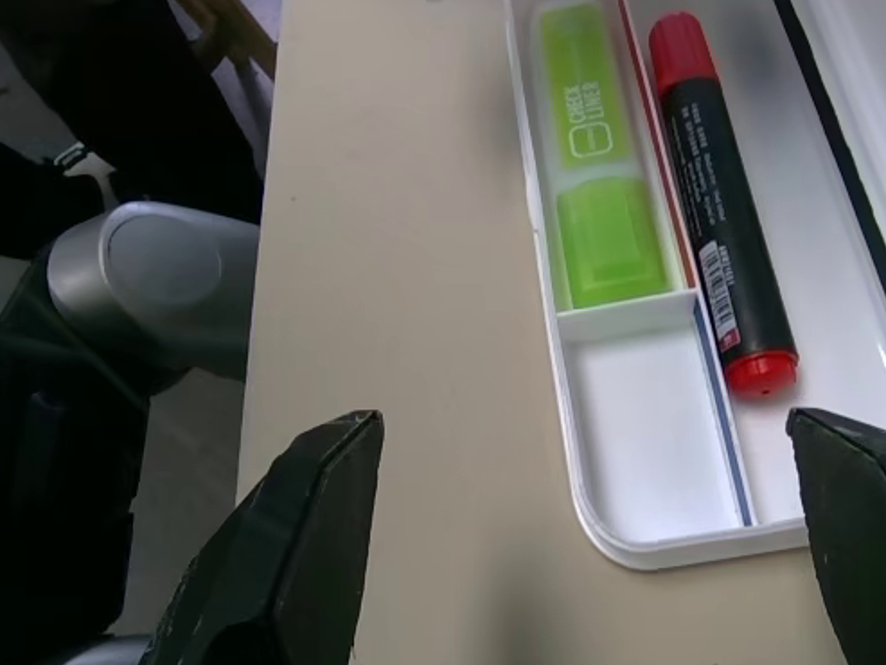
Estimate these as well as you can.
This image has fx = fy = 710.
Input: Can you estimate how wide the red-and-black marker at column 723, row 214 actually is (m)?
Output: 0.017 m
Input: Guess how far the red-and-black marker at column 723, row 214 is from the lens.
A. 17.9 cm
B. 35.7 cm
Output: A. 17.9 cm
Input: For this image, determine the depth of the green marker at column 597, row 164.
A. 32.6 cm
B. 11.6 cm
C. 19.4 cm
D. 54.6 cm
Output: C. 19.4 cm
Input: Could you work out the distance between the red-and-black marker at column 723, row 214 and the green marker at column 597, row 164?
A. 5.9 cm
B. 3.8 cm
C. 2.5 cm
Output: B. 3.8 cm
